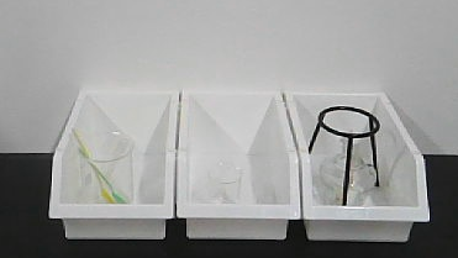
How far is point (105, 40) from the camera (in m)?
0.91
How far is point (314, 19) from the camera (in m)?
0.89
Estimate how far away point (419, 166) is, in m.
0.77
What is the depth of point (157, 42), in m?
0.91
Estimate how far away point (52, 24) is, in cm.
89.3
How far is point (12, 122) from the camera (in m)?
0.96
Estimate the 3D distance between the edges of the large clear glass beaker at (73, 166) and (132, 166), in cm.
10.6
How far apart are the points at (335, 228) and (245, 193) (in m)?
0.15
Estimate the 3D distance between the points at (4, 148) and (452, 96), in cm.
71.6
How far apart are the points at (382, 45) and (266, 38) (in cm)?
17.5
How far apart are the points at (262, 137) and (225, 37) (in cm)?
17.1
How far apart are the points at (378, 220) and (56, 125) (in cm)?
50.4
